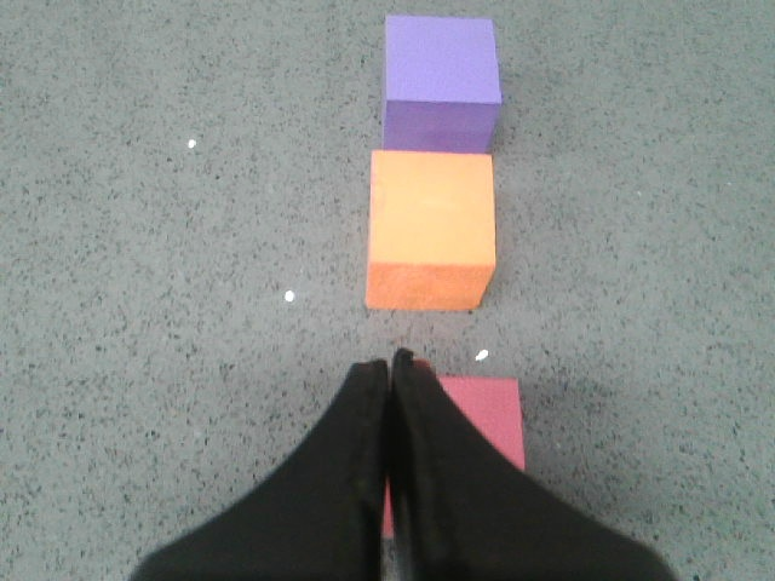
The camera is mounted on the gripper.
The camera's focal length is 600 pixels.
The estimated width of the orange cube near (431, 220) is fifty-eight millimetres.
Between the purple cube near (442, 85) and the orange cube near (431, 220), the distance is eighty-one millimetres.
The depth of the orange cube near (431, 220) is two hundred seventy-seven millimetres.
